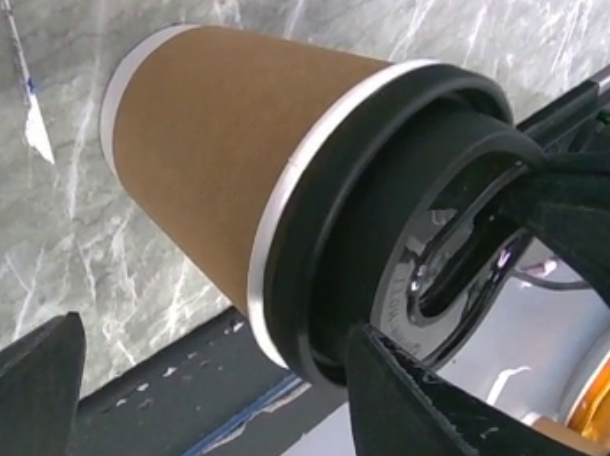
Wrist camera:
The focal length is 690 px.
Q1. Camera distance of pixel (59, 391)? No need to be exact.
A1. 0.13 m.

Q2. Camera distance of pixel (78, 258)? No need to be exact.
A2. 0.23 m.

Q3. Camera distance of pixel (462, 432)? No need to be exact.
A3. 0.09 m.

